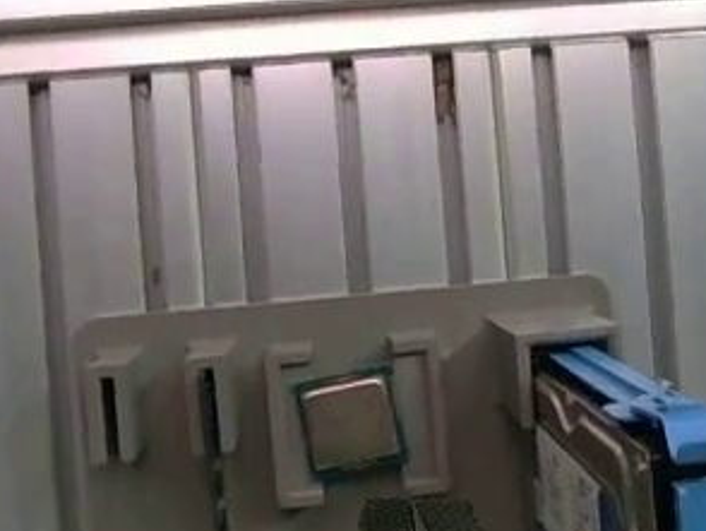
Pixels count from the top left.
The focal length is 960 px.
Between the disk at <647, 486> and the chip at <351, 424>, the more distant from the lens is the chip.
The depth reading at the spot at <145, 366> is 0.371 metres.
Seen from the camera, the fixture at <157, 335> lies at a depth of 0.371 metres.
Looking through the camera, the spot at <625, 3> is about 0.383 metres away.
